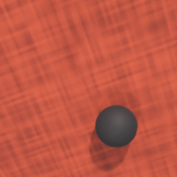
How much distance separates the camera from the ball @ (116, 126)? ~22.8 centimetres
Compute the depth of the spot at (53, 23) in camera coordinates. ~25.0 centimetres
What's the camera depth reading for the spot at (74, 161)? ~28.0 centimetres
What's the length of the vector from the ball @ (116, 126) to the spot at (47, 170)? ~10.3 centimetres
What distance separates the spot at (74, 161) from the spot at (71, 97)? ~7.1 centimetres
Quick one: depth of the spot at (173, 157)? ~27.4 centimetres
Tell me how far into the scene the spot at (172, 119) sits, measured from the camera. ~26.5 centimetres
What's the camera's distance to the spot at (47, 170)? ~28.3 centimetres
